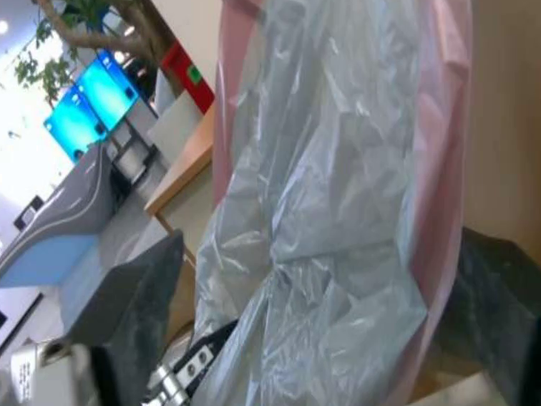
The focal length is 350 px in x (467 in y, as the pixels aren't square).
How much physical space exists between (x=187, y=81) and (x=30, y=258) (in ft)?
17.048

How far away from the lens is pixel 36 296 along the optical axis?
5.235 m

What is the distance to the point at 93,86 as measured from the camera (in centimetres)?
587.8

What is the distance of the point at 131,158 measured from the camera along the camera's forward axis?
19.511ft

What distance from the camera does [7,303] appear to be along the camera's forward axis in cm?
509.0

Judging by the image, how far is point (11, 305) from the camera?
5.117 m

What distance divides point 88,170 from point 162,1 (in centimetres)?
536.5

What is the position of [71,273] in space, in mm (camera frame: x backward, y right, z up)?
(-5208, -2913, -781)

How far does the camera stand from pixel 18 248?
497.2cm

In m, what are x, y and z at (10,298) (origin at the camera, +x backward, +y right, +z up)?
(-5.093, -3.721, -1.031)

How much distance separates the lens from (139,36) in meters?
1.258

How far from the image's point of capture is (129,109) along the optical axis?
6143mm

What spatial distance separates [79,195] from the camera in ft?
17.441

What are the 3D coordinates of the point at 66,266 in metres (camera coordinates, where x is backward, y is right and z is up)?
(-5.231, -2.999, -0.705)
